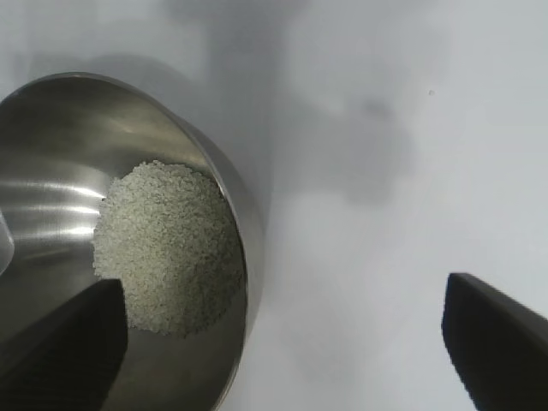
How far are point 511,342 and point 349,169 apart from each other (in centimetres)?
19.8

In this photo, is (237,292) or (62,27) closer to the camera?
(237,292)

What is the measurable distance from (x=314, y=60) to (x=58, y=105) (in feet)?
0.522

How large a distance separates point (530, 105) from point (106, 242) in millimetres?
296

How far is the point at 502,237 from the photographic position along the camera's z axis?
0.256 m

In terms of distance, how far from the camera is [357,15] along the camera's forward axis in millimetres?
281

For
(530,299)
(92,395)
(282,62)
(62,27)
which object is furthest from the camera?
(62,27)

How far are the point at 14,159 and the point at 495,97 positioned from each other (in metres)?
0.288

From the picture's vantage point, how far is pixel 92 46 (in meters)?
0.346

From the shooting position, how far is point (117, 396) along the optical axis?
0.277 metres

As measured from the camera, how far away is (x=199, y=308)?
310 millimetres

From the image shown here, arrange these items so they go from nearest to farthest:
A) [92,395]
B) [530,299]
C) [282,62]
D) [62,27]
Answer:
[92,395] < [530,299] < [282,62] < [62,27]

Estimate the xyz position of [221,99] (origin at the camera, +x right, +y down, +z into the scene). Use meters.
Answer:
(-0.039, -0.068, 0.312)

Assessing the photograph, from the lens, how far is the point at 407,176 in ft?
0.894

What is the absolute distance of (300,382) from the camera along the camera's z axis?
29.6cm

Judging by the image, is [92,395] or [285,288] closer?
[92,395]

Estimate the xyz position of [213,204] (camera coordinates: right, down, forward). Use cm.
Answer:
(-4.4, 0.6, 30.8)

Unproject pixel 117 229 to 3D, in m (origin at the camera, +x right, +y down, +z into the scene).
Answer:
(-0.119, 0.025, 0.330)

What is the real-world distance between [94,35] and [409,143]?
25.3 centimetres

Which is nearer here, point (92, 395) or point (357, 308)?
point (92, 395)

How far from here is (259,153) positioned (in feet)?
0.994

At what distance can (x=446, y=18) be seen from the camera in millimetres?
264

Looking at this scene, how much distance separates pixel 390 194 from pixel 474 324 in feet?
0.573
